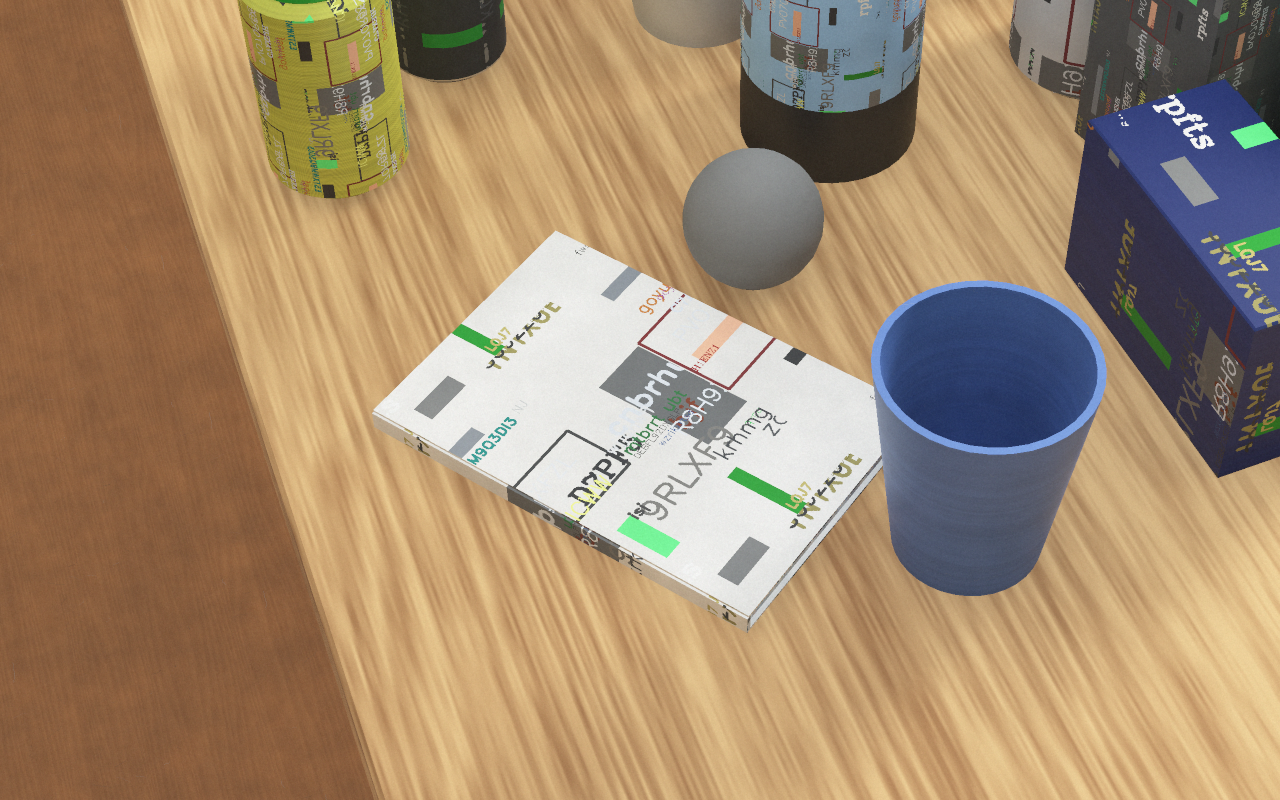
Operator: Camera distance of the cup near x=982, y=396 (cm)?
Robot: Estimated at 86.0 cm.
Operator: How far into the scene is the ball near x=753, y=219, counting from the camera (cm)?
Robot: Somewhere near 91.7 cm.
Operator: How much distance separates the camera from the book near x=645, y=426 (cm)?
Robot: Its depth is about 90.0 cm.
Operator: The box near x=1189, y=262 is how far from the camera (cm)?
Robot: I'd say 85.7 cm.
